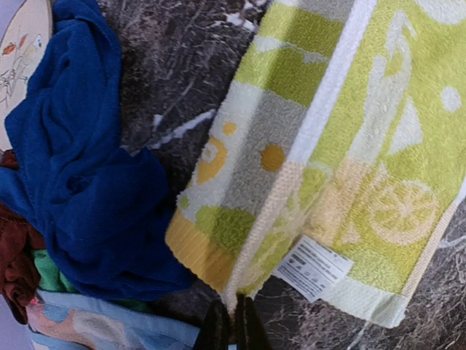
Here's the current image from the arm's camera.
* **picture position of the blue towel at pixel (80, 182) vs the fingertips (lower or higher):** higher
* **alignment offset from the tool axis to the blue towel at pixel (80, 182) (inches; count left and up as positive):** (4.1, 0.8)
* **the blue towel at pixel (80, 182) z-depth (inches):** 6.0
